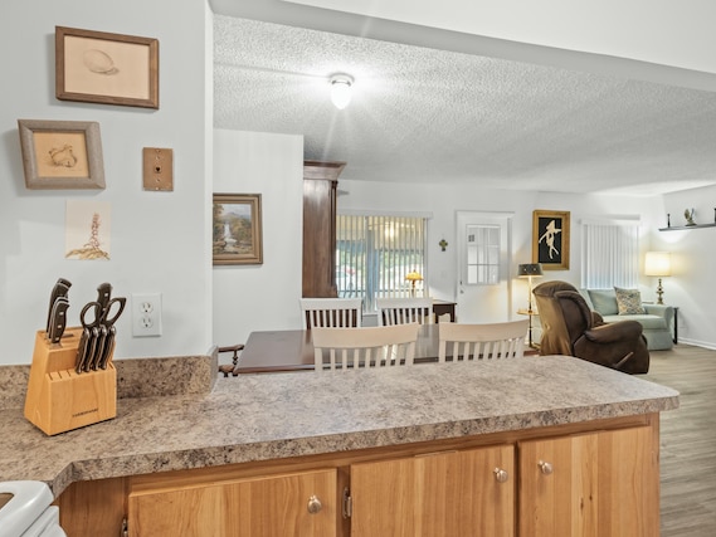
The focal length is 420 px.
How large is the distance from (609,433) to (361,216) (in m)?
4.89

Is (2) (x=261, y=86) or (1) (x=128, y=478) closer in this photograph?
(1) (x=128, y=478)

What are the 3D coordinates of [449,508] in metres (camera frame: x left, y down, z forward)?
(-0.21, 0.55, 0.94)

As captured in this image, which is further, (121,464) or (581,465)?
(581,465)

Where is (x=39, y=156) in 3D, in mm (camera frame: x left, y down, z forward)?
(797, -281, 1077)

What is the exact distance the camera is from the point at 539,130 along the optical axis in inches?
136

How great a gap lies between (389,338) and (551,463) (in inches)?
35.0

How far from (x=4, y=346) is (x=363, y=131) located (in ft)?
9.85

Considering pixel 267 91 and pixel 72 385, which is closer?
pixel 72 385

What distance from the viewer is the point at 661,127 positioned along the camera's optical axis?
3.34 metres

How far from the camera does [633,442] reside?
106 centimetres

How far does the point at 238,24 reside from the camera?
197cm

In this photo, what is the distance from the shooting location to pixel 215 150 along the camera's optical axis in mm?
3514

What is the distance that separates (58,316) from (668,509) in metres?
2.75

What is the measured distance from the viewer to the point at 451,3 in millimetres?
1271

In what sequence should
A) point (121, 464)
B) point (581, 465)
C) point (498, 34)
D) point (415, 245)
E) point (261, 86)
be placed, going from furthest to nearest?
point (415, 245) > point (261, 86) > point (498, 34) > point (581, 465) > point (121, 464)

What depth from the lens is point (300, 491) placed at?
87cm

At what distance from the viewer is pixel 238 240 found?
3.55 m

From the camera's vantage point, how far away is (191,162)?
1156mm

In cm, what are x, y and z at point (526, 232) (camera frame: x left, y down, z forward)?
(-262, -57, 634)

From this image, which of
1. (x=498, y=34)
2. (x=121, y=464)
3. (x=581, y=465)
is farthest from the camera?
(x=498, y=34)

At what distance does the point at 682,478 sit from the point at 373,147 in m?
3.43

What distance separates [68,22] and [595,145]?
4.12 meters
